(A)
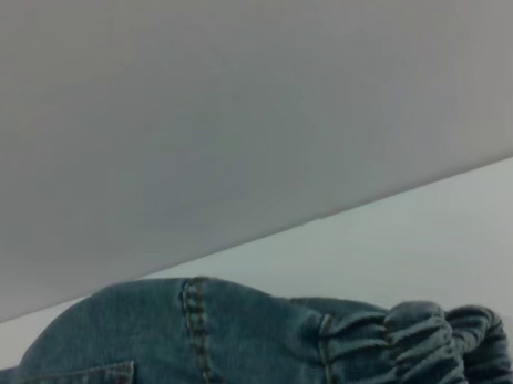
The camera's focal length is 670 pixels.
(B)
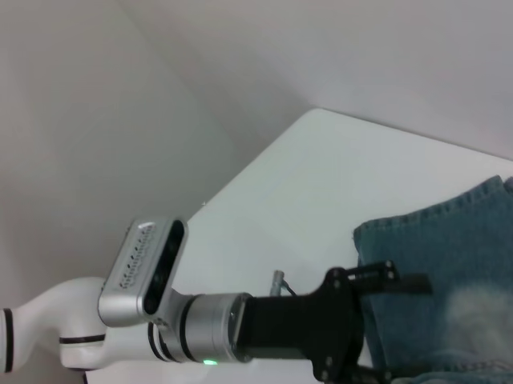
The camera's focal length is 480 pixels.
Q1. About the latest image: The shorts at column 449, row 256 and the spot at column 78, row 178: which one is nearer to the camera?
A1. the shorts at column 449, row 256

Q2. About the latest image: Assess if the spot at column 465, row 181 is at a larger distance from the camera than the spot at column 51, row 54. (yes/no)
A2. no

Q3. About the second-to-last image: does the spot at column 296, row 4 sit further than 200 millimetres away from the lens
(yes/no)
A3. yes

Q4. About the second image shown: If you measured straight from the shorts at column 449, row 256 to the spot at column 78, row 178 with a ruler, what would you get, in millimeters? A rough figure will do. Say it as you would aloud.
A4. one thousand one hundred eighty-three millimetres

